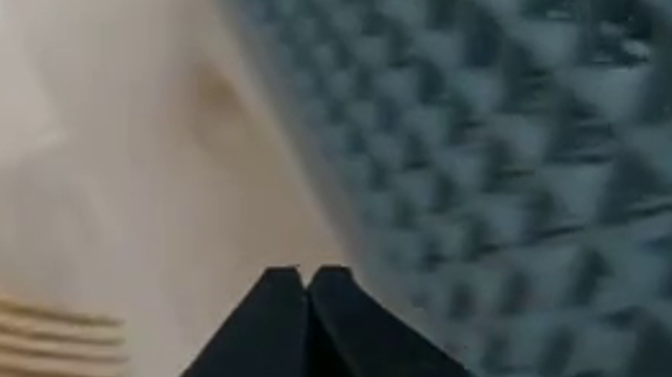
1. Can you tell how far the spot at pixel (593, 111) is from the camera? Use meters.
Approximately 0.115 meters
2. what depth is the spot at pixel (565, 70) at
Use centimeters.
Approximately 11.7 centimeters
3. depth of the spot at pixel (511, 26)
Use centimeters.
Approximately 12.8 centimeters
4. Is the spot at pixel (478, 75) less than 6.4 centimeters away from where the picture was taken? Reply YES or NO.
NO
